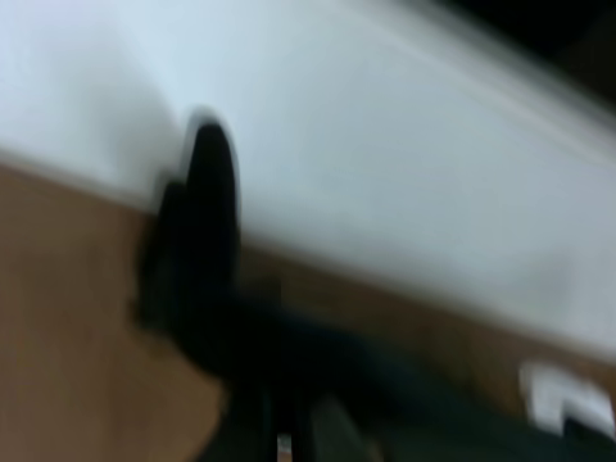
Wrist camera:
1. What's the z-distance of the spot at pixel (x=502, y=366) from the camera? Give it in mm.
Around 742 millimetres.
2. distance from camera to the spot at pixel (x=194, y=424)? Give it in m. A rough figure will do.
0.46 metres, roughly.
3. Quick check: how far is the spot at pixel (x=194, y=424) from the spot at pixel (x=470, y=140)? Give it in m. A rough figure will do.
Roughly 0.44 metres in a straight line.
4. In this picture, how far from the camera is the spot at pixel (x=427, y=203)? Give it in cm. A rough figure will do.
Roughly 56 centimetres.
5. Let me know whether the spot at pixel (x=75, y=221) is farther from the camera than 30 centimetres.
Yep
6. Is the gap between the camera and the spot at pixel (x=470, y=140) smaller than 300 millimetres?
Nope
